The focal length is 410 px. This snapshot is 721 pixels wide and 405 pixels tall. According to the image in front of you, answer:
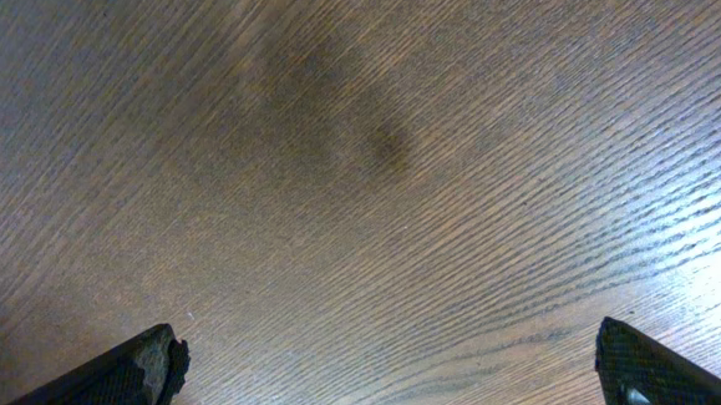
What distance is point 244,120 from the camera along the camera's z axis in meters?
0.173

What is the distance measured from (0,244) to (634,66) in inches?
12.35

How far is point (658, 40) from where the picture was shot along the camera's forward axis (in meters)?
0.133

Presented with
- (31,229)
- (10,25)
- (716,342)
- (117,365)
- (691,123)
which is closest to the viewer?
(117,365)

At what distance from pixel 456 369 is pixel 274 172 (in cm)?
12.4

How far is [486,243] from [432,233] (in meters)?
0.023

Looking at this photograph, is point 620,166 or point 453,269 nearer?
point 620,166

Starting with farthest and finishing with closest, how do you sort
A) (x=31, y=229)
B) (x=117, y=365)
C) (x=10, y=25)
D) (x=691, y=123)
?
(x=31, y=229) → (x=10, y=25) → (x=691, y=123) → (x=117, y=365)

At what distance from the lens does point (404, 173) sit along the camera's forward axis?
0.543 feet

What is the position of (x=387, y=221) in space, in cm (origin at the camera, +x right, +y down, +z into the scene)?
(1.2, 0.8, 17.3)

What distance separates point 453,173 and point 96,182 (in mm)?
170

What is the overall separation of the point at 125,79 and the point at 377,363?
175 mm

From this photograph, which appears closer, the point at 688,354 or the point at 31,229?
the point at 688,354

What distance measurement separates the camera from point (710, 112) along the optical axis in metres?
0.136

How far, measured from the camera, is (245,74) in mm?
167

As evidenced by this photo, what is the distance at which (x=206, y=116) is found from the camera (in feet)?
0.578

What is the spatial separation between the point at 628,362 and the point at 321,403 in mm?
173

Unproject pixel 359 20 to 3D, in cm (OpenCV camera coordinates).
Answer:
(0.0, -6.8, 15.1)

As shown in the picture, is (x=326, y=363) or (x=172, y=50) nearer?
(x=172, y=50)

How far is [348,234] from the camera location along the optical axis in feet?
0.588

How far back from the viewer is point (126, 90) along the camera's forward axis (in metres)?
0.180

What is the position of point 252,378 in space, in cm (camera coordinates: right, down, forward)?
(-5.8, 9.4, 21.7)

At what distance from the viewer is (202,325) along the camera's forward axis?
21.3 centimetres
